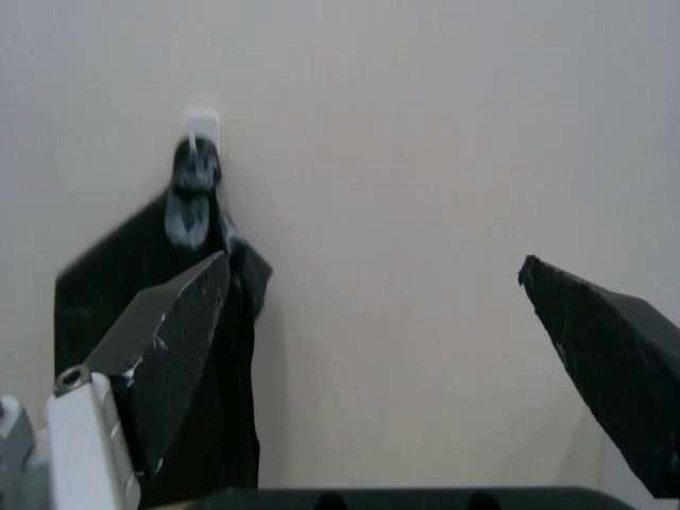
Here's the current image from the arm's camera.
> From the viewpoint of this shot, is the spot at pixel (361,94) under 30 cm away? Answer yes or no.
No.
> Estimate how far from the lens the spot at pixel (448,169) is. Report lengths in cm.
50.4 cm.
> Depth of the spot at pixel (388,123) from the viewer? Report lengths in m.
0.501 m.
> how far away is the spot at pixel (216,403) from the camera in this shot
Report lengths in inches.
18.8 in.
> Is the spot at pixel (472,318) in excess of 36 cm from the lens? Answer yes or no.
Yes.
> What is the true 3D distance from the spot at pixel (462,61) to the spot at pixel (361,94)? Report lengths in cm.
14.8 cm.
